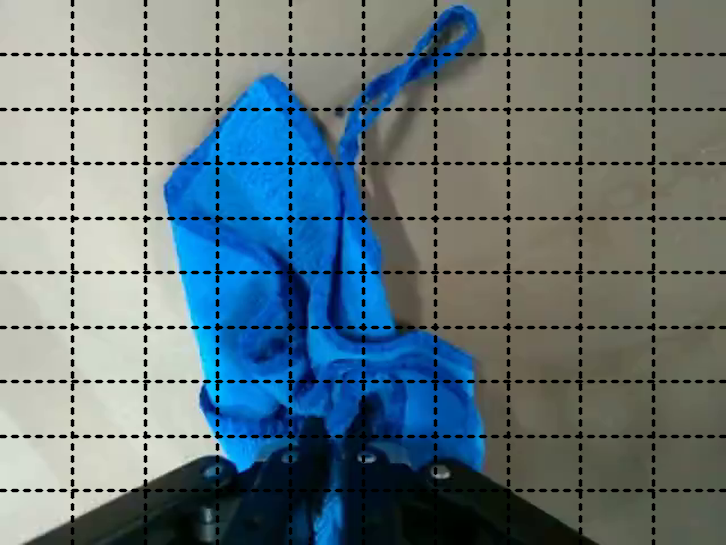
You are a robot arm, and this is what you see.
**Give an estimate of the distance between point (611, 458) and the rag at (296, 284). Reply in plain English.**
Just about 0.135 meters.

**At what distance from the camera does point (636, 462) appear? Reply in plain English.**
Close to 0.166 meters.

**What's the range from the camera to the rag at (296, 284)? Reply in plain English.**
It's about 0.142 meters away.

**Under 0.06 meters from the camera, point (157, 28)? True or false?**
False

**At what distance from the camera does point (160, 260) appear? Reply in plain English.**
I'd estimate 0.147 meters.

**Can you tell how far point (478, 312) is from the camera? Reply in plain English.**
0.145 meters, roughly.

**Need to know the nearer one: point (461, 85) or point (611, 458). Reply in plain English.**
It looks like point (461, 85) is nearer.

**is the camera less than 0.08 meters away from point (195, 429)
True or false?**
False

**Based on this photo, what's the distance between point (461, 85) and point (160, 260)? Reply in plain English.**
Close to 0.109 meters.

